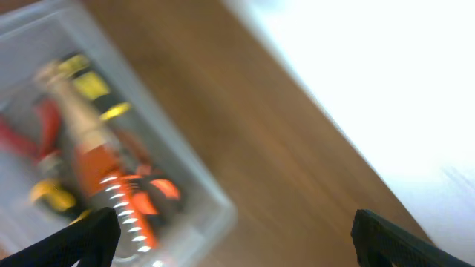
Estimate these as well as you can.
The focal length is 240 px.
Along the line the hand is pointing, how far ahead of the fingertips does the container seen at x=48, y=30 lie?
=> The container seen at x=48, y=30 lies ahead of the gripper tips, along the gripper axis, by 0.234 m.
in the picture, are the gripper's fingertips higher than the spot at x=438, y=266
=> Yes.
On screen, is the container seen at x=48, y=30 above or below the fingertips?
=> In the photo, the container seen at x=48, y=30 is above the fingertips.
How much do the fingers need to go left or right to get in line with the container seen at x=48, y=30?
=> In the left-right direction, the container seen at x=48, y=30 is displaced from the claw by 0.223 m to the left.
